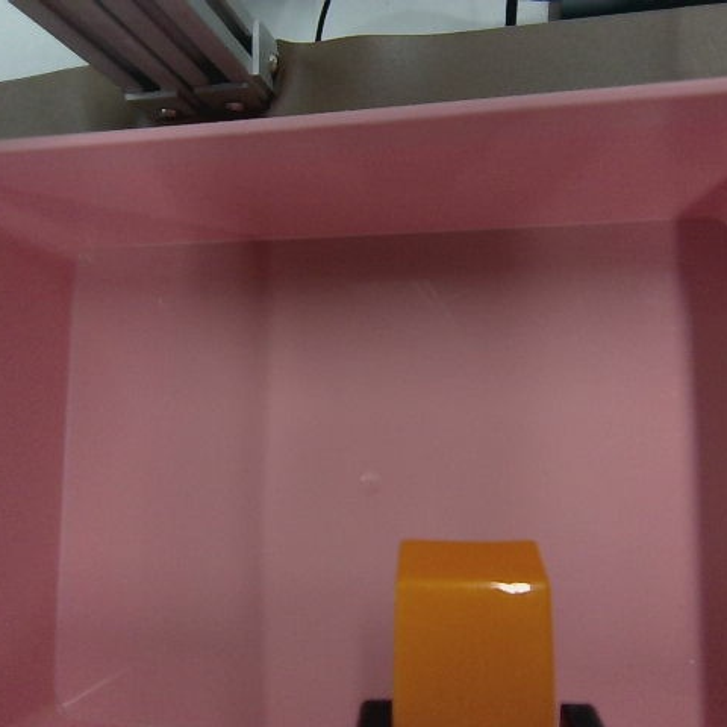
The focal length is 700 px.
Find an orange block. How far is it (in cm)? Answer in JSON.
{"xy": [473, 621], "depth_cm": 14.1}
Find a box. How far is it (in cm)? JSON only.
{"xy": [247, 355], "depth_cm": 31.9}
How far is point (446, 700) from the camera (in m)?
0.14
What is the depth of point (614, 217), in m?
0.29
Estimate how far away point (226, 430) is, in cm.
31.7
